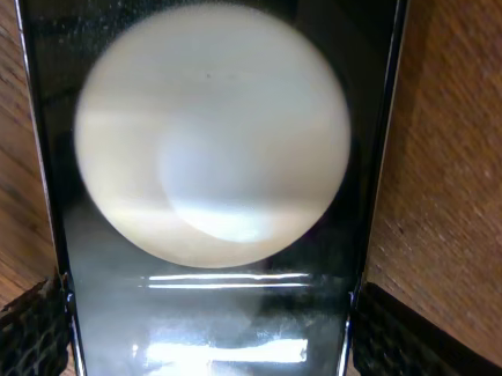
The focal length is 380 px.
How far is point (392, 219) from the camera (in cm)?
9.5
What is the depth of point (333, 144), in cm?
8.2
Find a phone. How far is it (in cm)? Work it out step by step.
Position in the image: (172, 318)
Edge pixels: (42, 167), (379, 167)
Apparent size = 379 - 42 = 337 px
Physical size ≈ 7.8 cm
Distance = focal length × physical size / apparent size = 380 × 7.8 / 337 = 8.8 cm
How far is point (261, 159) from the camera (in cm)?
8.1
